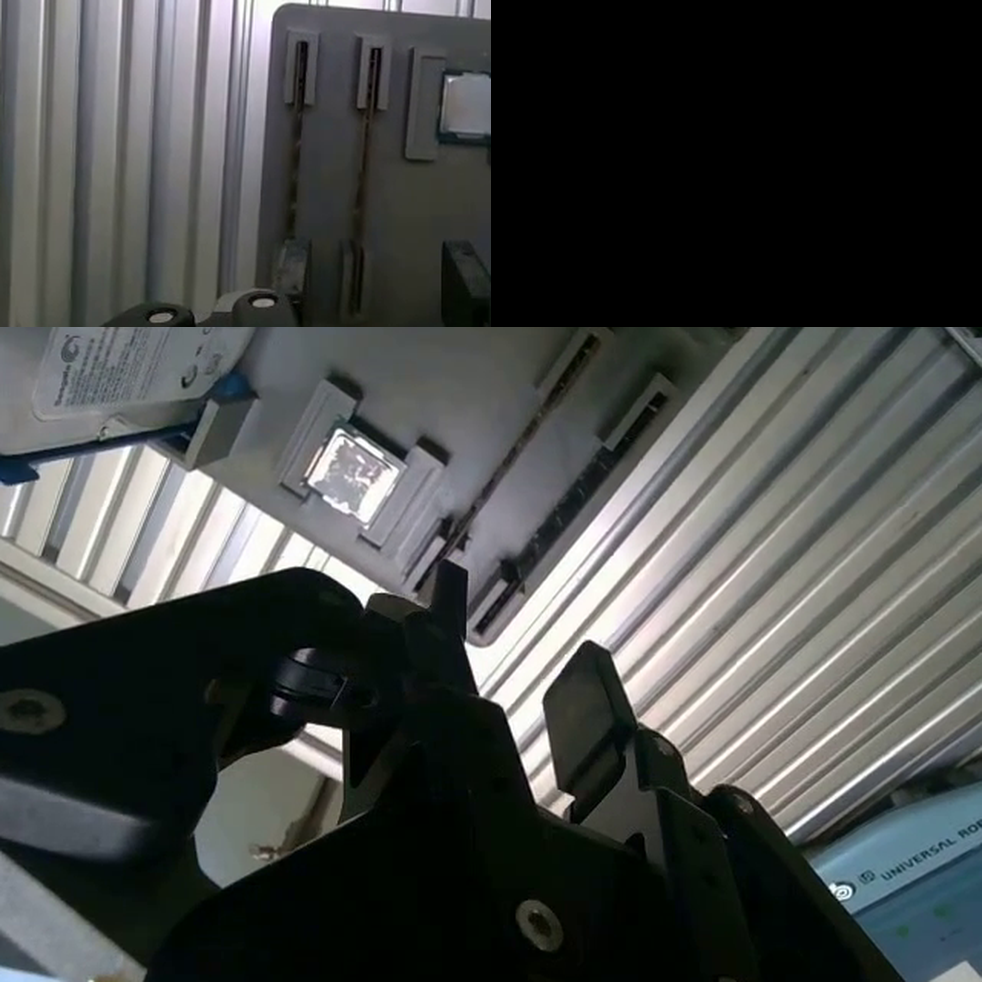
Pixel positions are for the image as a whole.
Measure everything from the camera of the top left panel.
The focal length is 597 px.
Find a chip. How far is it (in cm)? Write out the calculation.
Pixel: (472, 107)
Endpoints: (470, 138), (476, 72)
Size in pixels = √((476 − 470)² + (138 − 72)²) = 66 px
Physical size ≈ 3.4 cm
Distance = focal length × physical size ÷ size in pixels = 597 × 3.4 ÷ 66 = 30.8 cm
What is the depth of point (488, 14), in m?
0.317
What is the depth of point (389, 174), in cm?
31.4
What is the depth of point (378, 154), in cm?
31.2
